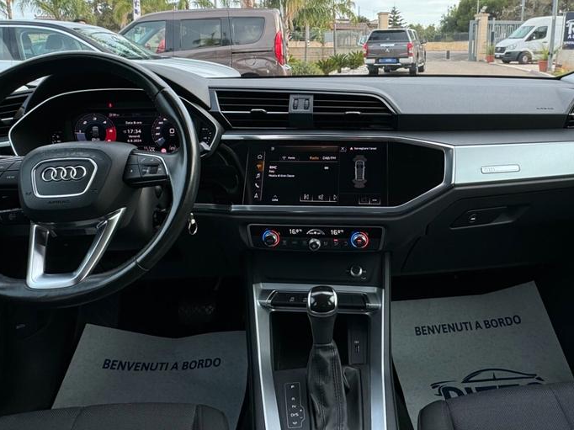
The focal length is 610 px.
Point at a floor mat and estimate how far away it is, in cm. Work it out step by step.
Position in the image: (156, 369)
Edges: (68, 369), (245, 372)
Span in pixels = sqrt((245 - 68)^2 + (372 - 369)^2) = 177 px
Actual span ≈ 37.1 cm
Depth = focal length * actual span / span in pixels = 610 * 37.1 / 177 = 127.9 cm
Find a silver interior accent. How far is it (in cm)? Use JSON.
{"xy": [556, 159], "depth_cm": 107.6}
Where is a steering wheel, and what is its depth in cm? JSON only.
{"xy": [65, 190], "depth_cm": 81.9}
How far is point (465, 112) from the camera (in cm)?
112.8
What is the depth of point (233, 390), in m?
1.232
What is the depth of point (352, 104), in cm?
111.2
